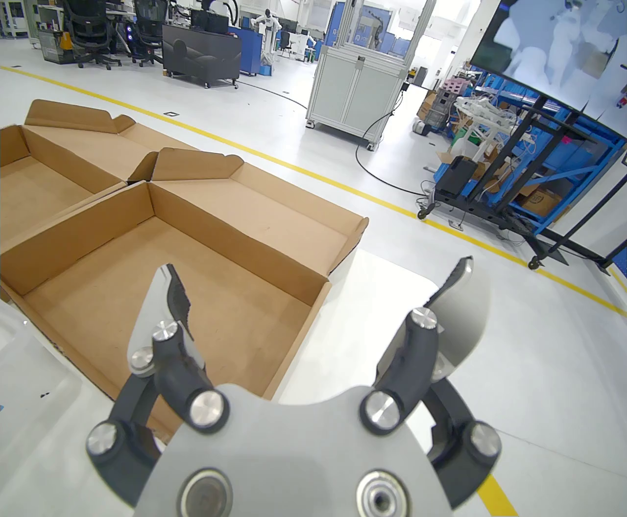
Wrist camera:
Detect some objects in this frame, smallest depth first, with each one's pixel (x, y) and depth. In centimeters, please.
1. open brown cardboard box: [253, 252]; 35.3 cm
2. open brown cardboard box: [541, 202]; 191.9 cm
3. black office chair: [87, 24]; 260.5 cm
4. black office chair: [151, 15]; 299.8 cm
5. blue cabinet: [252, 40]; 389.8 cm
6. large flat screen monitor: [290, 26]; 614.9 cm
7. black office chair: [284, 44]; 626.1 cm

